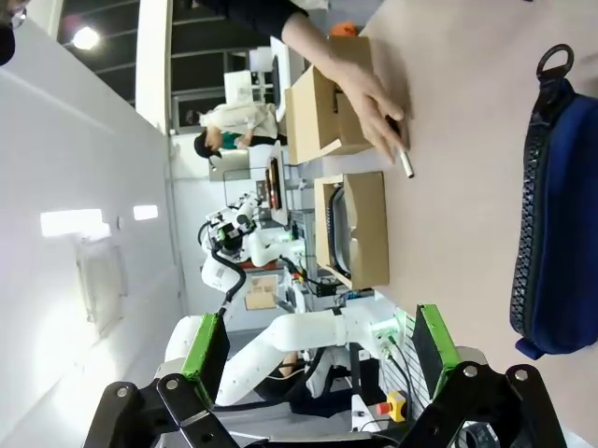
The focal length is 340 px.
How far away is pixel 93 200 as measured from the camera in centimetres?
272.7

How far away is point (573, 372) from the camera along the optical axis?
23.5cm

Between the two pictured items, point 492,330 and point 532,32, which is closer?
point 532,32

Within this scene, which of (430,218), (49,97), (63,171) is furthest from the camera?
(63,171)

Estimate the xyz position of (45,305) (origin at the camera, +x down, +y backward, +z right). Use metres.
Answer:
(0.506, -1.816, -1.722)

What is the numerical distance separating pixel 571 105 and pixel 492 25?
0.20m

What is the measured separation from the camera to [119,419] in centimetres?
7.6

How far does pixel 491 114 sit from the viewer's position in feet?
1.10

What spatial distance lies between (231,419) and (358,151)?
3907 mm

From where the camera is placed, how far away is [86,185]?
260.9 centimetres

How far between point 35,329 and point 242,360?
171.0 centimetres

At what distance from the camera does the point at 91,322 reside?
240.1 cm

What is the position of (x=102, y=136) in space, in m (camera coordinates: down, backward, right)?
(-0.941, -2.906, -1.957)

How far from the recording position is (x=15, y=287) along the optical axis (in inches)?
60.17

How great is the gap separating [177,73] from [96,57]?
4.617ft

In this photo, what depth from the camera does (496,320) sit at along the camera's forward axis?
14.50 inches

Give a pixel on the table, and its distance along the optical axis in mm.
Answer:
(467, 187), 410 mm

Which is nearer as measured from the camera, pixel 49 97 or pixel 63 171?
pixel 49 97
